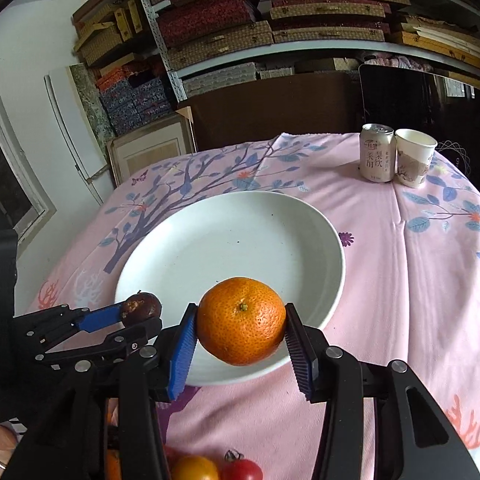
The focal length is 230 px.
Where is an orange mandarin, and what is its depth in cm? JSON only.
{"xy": [242, 321], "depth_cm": 9.5}
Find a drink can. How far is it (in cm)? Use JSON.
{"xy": [376, 153], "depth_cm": 28.3}
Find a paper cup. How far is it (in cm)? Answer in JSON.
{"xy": [414, 157], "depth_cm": 24.7}
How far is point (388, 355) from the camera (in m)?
0.149
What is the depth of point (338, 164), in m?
0.379
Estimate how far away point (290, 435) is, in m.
0.130
